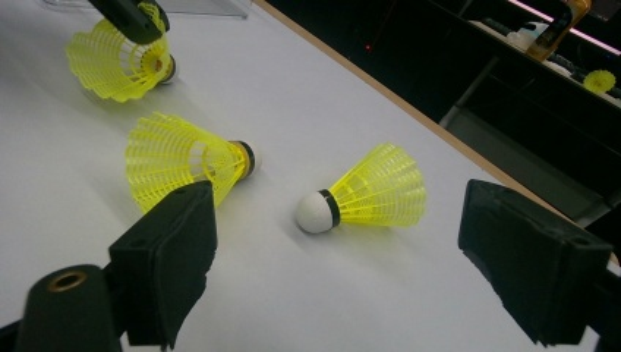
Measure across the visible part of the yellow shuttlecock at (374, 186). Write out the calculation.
True size ≈ 6.8 cm
Edges: (319, 191), (422, 182)
Size in pixels = √((422 − 319)² + (191 − 182)²) = 103 px
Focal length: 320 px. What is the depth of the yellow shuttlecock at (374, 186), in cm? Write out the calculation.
Distance = focal length × true size ÷ size in pixels = 320 × 6.8 ÷ 103 = 21.1 cm
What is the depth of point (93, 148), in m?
0.195
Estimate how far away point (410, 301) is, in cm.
20.6
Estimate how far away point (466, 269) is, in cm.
25.1
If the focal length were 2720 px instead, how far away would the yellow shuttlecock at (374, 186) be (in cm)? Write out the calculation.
Distance = focal length × true size ÷ size in pixels = 2720 × 6.8 ÷ 103 = 179.6 cm
